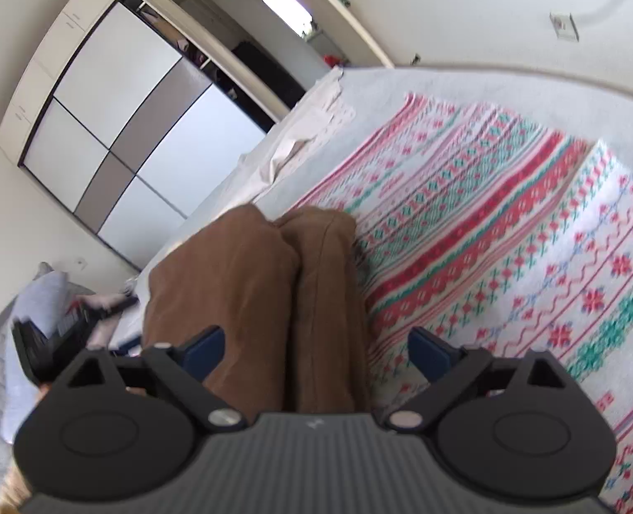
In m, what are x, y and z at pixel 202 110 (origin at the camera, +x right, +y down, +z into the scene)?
(-0.742, -0.957, 1.766)

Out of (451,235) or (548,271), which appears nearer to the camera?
(548,271)

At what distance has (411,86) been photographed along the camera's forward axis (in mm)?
470

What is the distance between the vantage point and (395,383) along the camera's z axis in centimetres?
18.1

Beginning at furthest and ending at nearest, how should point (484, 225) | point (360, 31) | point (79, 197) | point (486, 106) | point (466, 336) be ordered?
point (79, 197), point (360, 31), point (486, 106), point (484, 225), point (466, 336)

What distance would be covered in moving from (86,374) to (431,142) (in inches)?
14.16

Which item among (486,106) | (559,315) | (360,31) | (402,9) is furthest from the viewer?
(360,31)

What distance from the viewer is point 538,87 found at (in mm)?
222

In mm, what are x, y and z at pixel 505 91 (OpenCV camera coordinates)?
(210, -185, 259)

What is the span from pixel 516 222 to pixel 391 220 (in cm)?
12.8

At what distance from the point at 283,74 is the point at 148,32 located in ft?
6.549

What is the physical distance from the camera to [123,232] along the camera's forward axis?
2152 mm

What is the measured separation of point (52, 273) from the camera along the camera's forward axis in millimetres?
1037

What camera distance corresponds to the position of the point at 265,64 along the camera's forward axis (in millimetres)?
3061

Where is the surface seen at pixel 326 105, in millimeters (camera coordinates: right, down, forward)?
(27, -400, 751)

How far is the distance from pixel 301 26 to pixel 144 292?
11.652 feet

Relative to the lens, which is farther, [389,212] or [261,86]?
[261,86]

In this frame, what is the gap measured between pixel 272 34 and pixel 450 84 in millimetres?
3510

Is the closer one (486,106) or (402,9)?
(486,106)

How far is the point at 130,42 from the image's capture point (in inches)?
55.22

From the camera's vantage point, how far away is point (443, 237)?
0.749 ft

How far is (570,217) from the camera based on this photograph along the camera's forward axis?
0.483ft

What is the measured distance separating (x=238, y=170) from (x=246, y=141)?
35.29 inches
